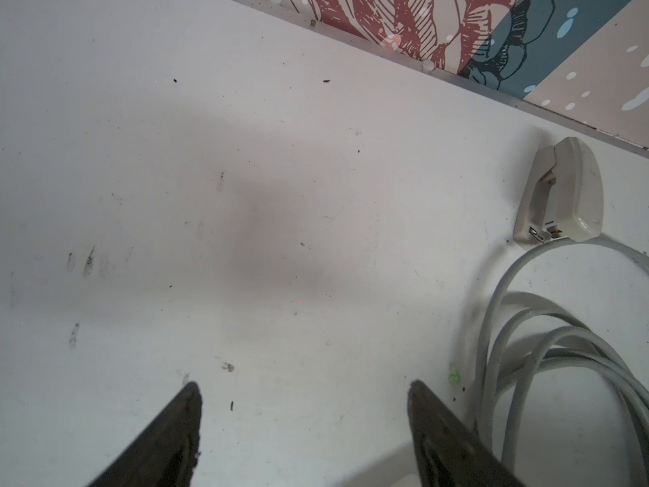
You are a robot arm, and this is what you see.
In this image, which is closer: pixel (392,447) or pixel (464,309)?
pixel (392,447)

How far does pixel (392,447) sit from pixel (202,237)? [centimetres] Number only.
17.5

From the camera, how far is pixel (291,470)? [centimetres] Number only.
15.9

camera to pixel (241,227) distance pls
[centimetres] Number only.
18.0

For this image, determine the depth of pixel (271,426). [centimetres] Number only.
16.1

